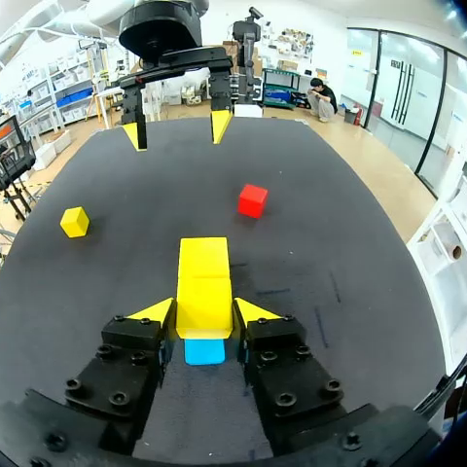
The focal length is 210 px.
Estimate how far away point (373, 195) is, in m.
0.309
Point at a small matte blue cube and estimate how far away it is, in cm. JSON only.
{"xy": [201, 350], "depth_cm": 13.4}
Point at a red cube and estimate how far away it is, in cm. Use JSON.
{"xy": [254, 197], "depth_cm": 25.5}
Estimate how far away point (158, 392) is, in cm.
13.1
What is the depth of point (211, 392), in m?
0.133
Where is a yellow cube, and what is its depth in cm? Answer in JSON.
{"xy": [74, 223], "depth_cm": 23.4}
